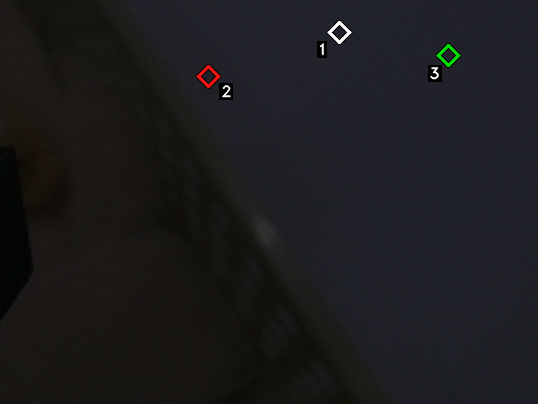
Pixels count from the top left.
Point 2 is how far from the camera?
23.4 cm
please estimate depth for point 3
24.6 cm
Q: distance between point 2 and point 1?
6.2 cm
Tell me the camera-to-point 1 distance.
24.7 cm
